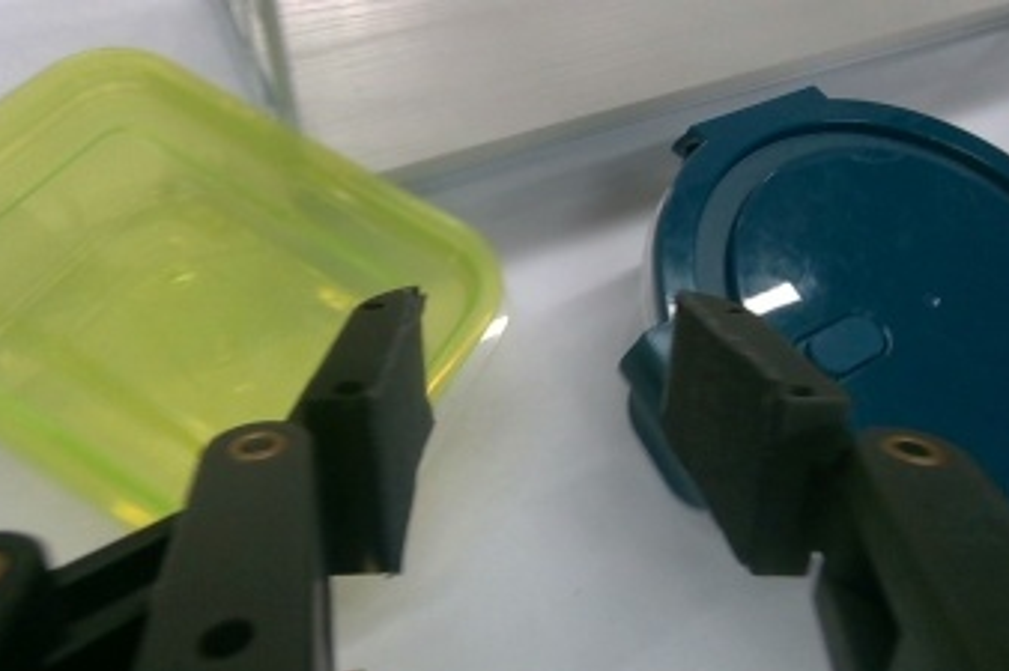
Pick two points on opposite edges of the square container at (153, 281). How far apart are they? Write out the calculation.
Physical size ≈ 11.3 cm
Edge pixels: (42, 470), (270, 120)
Size in the image = √((270 − 42)² + (470 − 120)²) = 418 px
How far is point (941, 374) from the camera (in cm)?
16.3
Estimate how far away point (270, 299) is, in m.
0.219
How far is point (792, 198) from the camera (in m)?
0.181
